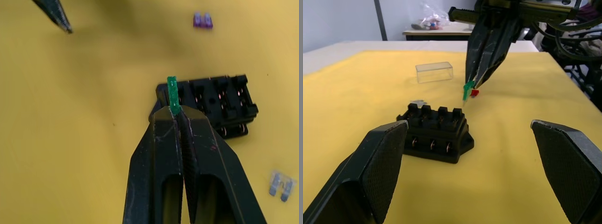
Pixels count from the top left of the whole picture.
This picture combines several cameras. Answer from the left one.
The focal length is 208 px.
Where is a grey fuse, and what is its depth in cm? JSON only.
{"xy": [282, 185], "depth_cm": 15.5}
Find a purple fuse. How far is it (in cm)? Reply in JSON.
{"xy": [202, 20], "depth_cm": 19.5}
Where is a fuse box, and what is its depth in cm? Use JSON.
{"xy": [215, 105], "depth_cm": 14.3}
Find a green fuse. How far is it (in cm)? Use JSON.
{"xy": [171, 92], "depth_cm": 10.1}
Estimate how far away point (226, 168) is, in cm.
6.1
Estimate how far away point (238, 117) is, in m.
0.14
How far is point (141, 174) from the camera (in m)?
0.06
